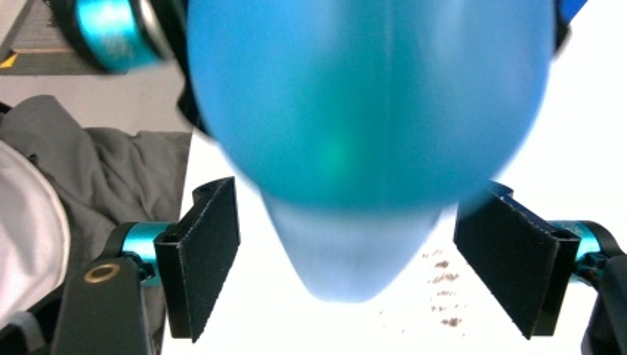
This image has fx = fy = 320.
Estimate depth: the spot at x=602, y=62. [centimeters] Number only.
35.1
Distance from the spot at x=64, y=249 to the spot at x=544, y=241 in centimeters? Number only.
37.9
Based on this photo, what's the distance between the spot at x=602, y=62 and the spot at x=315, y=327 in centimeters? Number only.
41.2
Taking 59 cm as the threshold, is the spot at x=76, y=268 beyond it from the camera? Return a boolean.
false
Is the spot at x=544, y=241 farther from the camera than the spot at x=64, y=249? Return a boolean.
false
